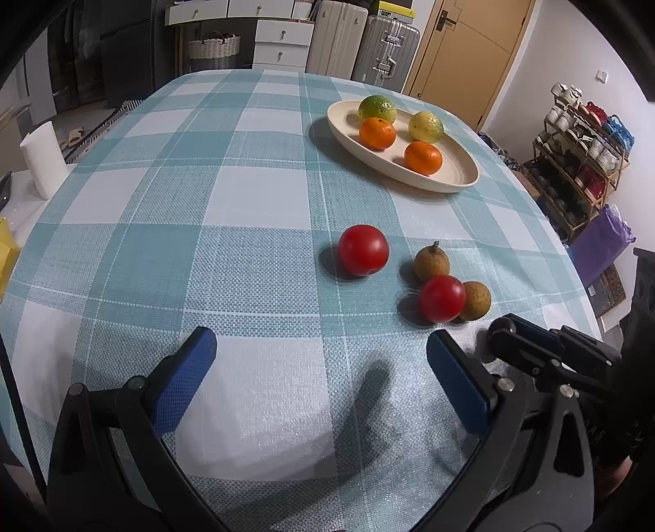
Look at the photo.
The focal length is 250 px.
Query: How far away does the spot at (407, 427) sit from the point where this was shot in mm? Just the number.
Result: 121
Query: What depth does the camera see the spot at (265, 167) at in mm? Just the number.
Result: 238
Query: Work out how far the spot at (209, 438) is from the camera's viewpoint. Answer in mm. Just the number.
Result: 99
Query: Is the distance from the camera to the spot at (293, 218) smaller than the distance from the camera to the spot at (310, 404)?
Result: no
